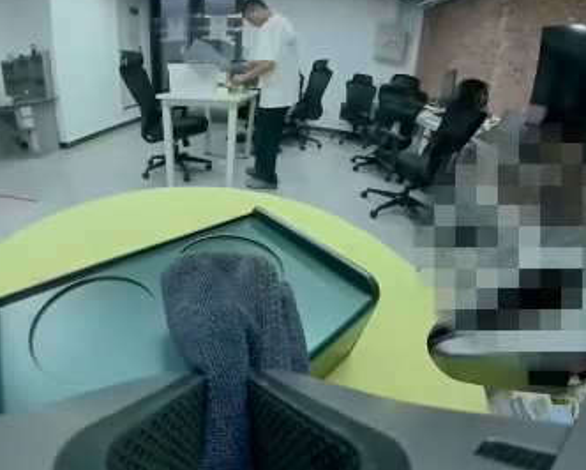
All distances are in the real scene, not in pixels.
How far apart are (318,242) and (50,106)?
13.167 feet

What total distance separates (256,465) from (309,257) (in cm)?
15.5

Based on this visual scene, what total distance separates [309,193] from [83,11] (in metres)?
3.945

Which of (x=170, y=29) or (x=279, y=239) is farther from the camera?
(x=170, y=29)

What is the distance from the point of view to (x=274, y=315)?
0.107 m

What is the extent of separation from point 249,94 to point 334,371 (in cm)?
230.7

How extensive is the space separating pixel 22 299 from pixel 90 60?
14.797 ft

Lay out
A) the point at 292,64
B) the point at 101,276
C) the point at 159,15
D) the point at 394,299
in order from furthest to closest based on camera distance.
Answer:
1. the point at 159,15
2. the point at 292,64
3. the point at 394,299
4. the point at 101,276

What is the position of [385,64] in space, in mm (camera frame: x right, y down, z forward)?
(1884, -3183, 4712)

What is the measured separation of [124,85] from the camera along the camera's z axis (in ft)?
12.021

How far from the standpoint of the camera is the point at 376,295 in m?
0.194

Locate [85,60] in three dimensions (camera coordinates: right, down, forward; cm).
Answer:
(-272.8, -251.9, 262.5)

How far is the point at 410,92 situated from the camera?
9.258 feet

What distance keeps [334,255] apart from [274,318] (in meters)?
0.113

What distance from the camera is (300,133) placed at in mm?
4102

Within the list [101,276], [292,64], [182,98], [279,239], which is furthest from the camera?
[292,64]

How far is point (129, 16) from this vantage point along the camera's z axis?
3423 mm

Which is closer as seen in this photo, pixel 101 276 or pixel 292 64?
pixel 101 276

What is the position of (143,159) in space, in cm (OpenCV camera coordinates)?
(-160.8, -85.5, 259.1)

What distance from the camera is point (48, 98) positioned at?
222.7cm

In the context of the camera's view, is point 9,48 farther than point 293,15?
No

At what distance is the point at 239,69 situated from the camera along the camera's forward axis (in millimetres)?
2090

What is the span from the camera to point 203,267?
10.5 centimetres
